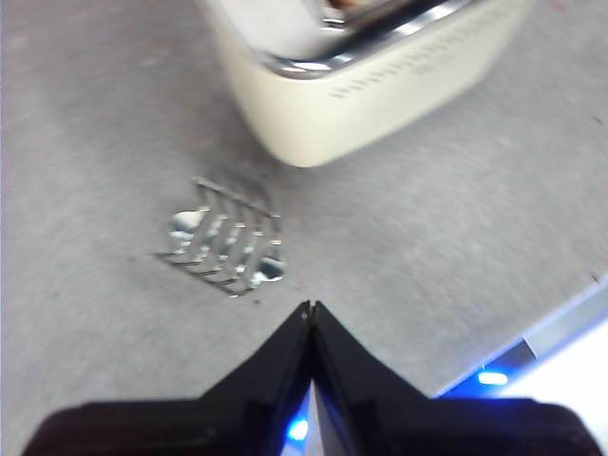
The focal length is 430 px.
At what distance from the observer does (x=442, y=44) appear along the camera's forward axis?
29.0 centimetres

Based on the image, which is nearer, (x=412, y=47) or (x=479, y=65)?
(x=412, y=47)

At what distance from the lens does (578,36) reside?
0.46 meters

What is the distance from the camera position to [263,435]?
67mm

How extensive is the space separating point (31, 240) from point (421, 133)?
0.39 meters

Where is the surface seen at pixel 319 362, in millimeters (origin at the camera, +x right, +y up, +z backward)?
(2, -32, -103)

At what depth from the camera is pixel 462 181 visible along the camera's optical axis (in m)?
0.43

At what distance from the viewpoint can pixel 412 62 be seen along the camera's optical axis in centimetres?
29.2

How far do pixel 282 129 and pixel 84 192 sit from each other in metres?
0.22

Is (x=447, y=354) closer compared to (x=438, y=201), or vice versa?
(x=447, y=354)

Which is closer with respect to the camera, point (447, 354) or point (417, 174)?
point (447, 354)

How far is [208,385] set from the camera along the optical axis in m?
0.38

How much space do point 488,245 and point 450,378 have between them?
0.425 feet

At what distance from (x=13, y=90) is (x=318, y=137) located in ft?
1.10

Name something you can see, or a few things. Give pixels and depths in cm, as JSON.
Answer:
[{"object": "rack", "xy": [225, 249], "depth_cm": 41.0}, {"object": "toaster", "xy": [380, 85], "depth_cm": 30.3}]

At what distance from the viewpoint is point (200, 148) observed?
0.43 m

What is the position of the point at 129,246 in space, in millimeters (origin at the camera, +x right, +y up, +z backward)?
(-172, -17, -409)

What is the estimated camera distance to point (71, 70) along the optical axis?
1.482ft
